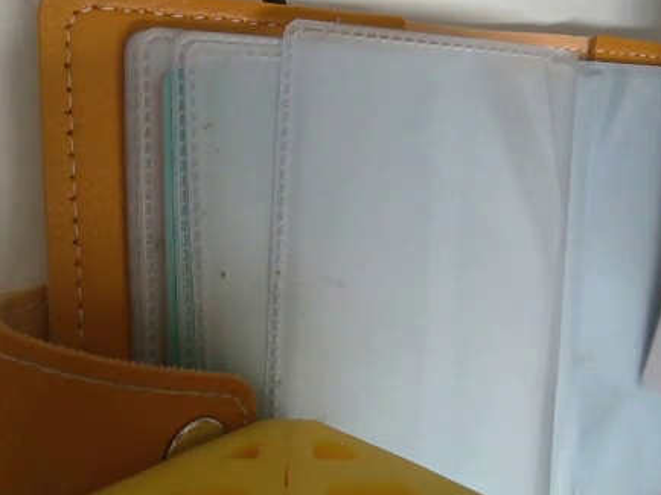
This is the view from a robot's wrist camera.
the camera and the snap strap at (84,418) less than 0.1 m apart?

yes

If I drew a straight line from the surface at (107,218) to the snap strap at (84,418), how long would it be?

0.027 m

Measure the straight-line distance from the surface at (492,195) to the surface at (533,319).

0.026 m

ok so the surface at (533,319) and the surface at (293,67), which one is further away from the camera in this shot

the surface at (533,319)

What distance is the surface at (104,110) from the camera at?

0.079 m

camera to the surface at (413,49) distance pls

0.097 m

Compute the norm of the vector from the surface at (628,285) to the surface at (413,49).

0.071 m

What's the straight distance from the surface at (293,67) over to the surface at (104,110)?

0.028 m

